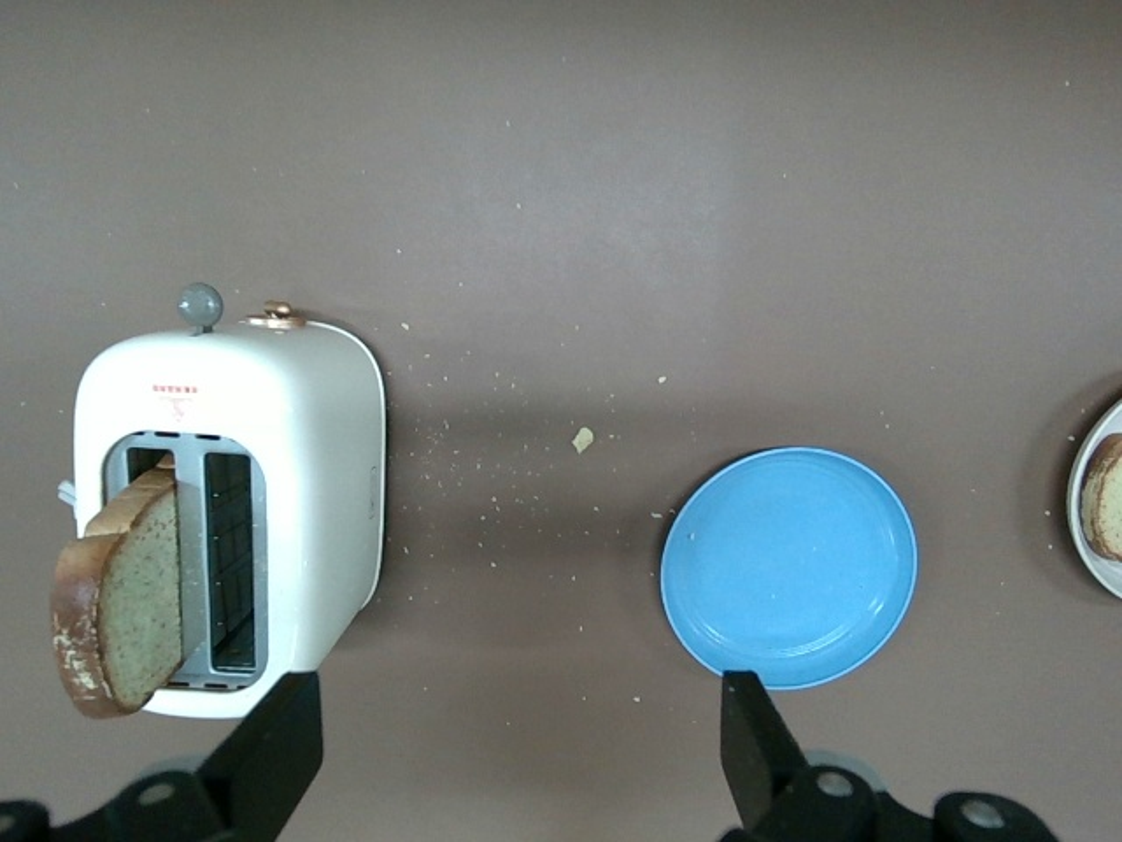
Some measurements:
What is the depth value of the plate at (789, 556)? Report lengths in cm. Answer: 53
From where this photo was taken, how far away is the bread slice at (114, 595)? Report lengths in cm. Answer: 31
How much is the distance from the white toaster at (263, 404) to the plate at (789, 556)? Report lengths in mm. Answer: 396
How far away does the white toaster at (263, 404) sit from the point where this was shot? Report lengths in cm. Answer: 35
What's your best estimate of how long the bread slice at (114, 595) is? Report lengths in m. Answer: 0.10
